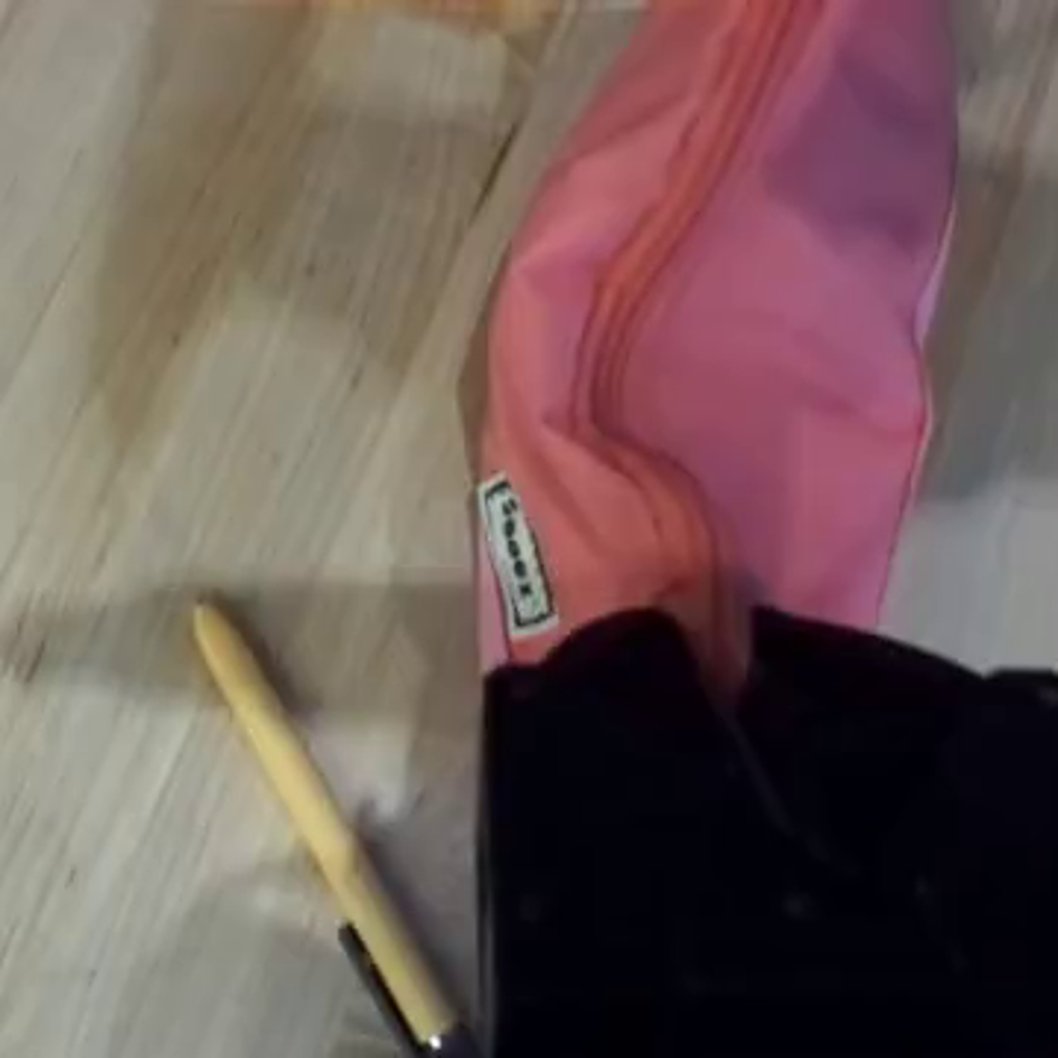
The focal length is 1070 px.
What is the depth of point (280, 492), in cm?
27.0
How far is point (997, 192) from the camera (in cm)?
29.7
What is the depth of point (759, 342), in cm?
21.1
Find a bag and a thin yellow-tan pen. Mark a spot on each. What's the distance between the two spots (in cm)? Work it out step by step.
Bag: at (721, 268), depth ≈ 20.8 cm
Thin yellow-tan pen: at (330, 839), depth ≈ 24.8 cm
Offset in the image plane ≈ 14.6 cm
Depth offset = 24.8 − 20.8 = 4.0 cm
Straight-line distance = √(offset in the image plane² + depth offset²) = √(14.6² + 4.0²) = 15.1 cm
